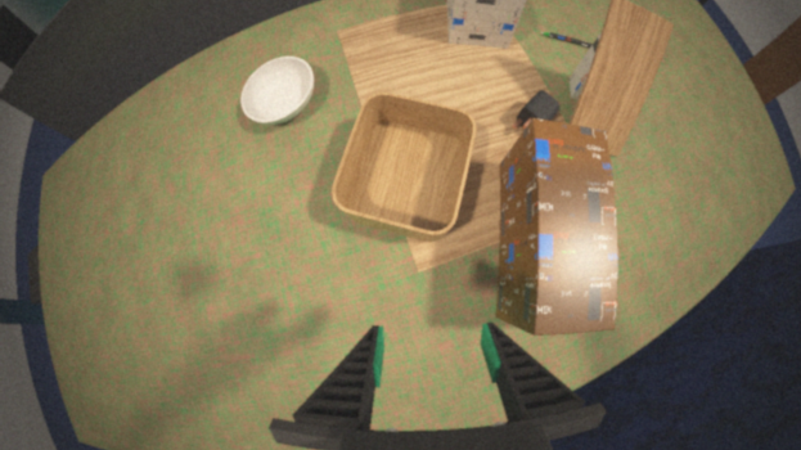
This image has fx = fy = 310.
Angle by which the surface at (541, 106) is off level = 1 degree
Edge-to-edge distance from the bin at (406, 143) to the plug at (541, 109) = 6.6 cm
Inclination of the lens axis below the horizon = 80 degrees
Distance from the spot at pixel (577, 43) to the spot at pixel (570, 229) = 37.4 cm
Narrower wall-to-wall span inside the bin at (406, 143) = 11.7 cm
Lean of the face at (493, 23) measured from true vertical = 0 degrees
